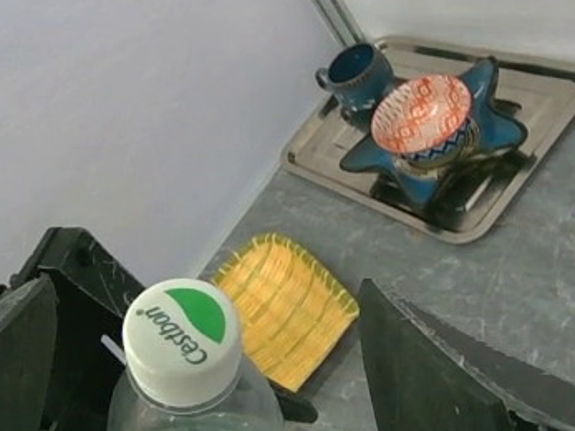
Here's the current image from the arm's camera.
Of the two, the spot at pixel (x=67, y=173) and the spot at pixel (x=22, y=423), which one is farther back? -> spot at pixel (x=67, y=173)
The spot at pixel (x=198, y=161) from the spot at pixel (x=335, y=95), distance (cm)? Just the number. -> 22
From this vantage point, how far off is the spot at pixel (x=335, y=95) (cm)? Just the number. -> 91
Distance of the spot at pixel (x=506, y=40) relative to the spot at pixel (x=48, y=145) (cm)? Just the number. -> 59
